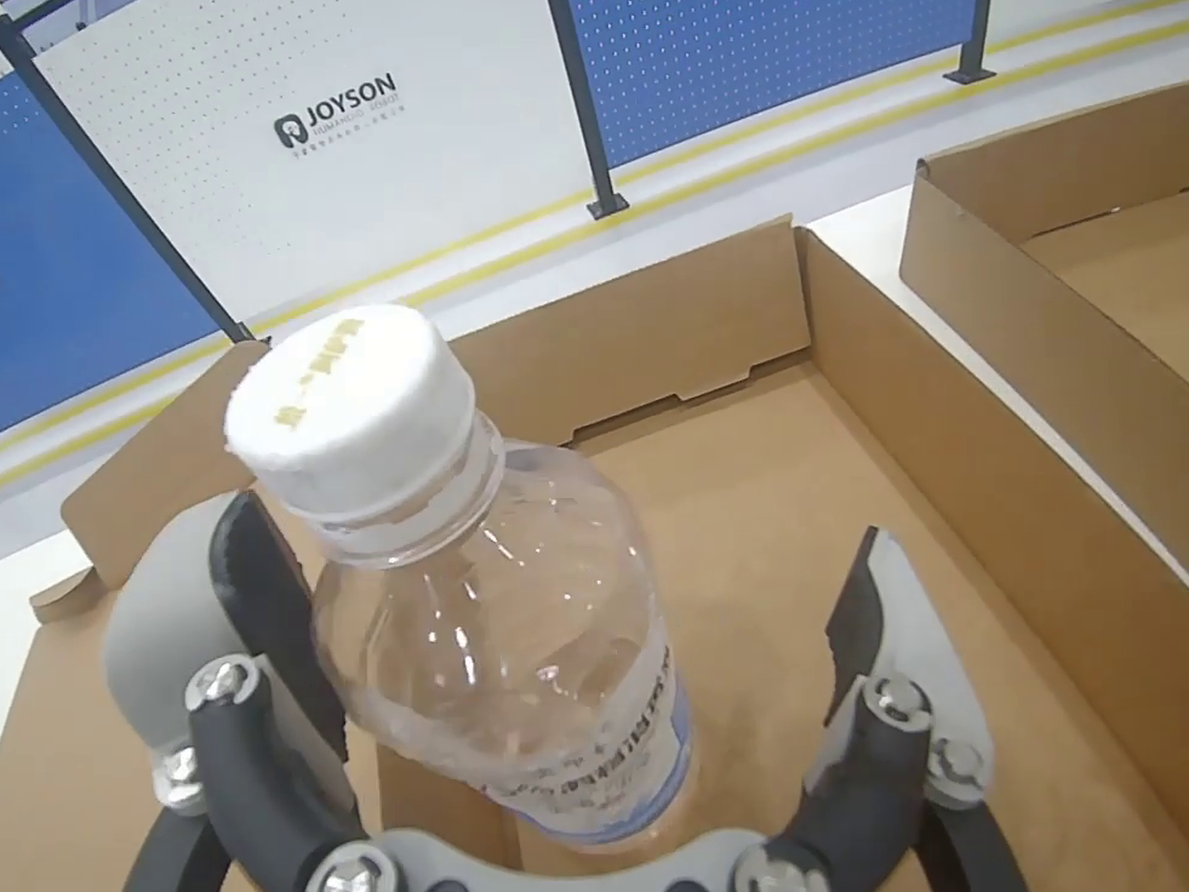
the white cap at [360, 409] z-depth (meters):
0.070
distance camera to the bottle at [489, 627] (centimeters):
9.0
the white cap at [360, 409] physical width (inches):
1.1
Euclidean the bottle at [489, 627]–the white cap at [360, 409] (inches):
1.5
